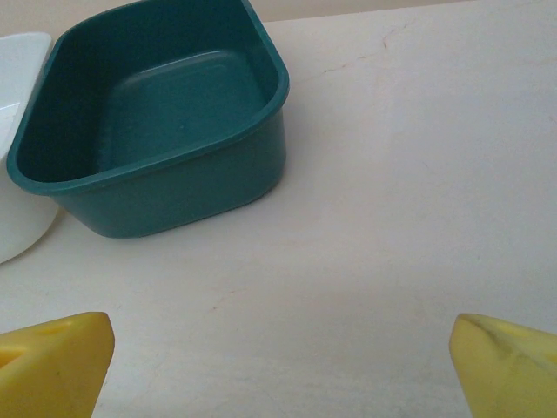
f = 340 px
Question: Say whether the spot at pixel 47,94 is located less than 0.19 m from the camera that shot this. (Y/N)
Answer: N.

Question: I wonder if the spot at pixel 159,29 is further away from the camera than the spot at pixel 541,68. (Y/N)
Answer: Y.

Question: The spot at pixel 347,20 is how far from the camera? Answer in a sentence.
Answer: As far as I can tell, the spot at pixel 347,20 is 0.370 m from the camera.

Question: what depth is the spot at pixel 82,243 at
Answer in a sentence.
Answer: The spot at pixel 82,243 lies at roughly 0.226 m from the camera.

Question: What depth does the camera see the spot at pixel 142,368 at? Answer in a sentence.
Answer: Seen from the camera, the spot at pixel 142,368 lies at a depth of 0.167 m.

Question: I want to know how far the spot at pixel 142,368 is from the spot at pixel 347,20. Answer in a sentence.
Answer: The 3D distance between the spot at pixel 142,368 and the spot at pixel 347,20 comes to 0.377 m.

